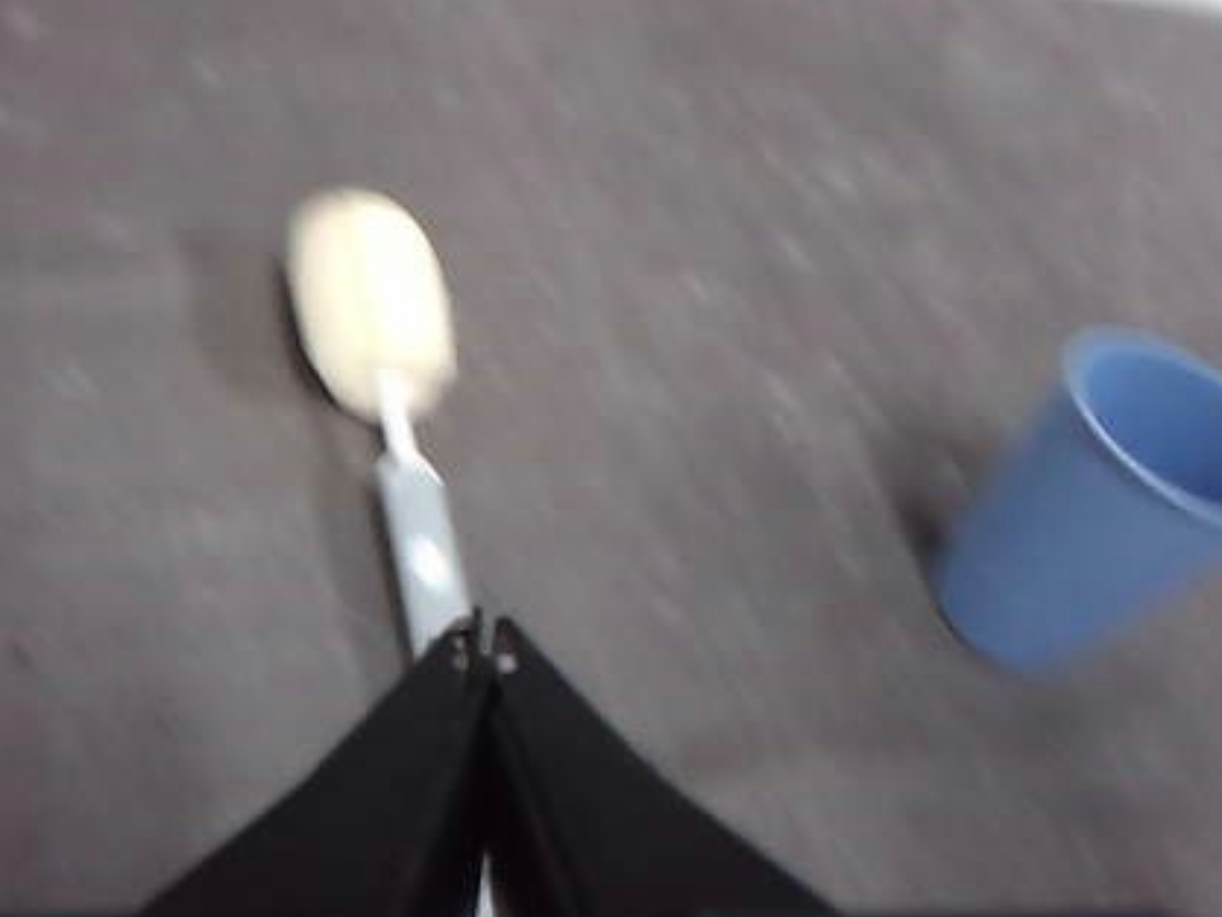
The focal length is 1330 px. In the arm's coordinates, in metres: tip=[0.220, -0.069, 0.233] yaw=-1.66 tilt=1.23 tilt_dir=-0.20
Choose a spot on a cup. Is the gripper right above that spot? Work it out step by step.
Cup: pixel (1120, 502)
Spot straight below the gripper: below the image
Offset right in the image: about 0.235 m
Offset up in the image: about 0.200 m
Image right, in the arm's axes = (cos(yaw), sin(yaw)) = (cos(-1.66), sin(-1.66)) = (-0.089, -0.996)
Image up, in the arm's axes = (-sin(yaw), cos(yaw)) = (0.996, -0.089)
Move = offset right * image right + offset up * image up = 0.235 * (-0.089, -0.996) + 0.200 * (0.996, -0.089) = (0.178, -0.252) m
Target = tip + move = (0.220, -0.069) + (0.178, -0.252) = (0.398, -0.321) m
Distance to move = sqrt(0.178^2 + (-0.252)^2) = 0.309 m
Lined up (within 0.02 m)? 0.309 >= 0.02, so no
